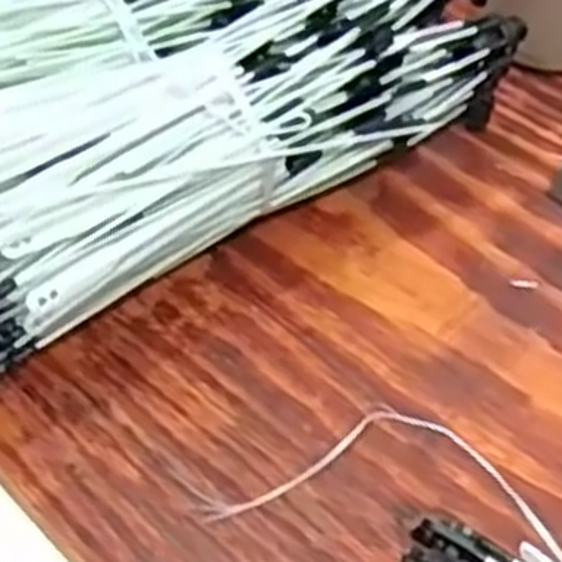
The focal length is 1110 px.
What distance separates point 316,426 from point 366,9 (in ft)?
0.682

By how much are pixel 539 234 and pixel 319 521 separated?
217mm

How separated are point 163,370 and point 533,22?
0.315 metres

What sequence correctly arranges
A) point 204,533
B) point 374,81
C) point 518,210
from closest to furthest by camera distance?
point 204,533
point 374,81
point 518,210

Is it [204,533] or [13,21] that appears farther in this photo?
[13,21]

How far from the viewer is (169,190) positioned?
50.7 centimetres

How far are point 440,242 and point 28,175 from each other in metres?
0.231

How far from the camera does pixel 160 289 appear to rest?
1.885 feet

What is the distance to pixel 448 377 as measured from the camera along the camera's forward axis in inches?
21.29

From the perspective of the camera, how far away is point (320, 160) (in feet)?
1.838

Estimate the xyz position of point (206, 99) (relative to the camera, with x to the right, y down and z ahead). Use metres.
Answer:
(-0.036, -0.086, 0.523)

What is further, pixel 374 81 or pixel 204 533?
pixel 374 81

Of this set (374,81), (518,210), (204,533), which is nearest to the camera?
(204,533)

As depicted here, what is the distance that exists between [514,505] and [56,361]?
0.732ft

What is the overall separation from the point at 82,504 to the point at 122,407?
5.4 centimetres

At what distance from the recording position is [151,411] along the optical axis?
0.527m

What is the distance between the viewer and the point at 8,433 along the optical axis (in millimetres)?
516

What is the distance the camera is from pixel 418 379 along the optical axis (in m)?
0.540

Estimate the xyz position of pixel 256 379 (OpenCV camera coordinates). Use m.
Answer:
(-0.012, 0.047, 0.537)

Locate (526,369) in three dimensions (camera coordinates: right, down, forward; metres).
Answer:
(0.117, 0.042, 0.544)

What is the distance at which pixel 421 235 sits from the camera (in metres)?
0.610

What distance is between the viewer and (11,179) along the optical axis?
48.9 centimetres
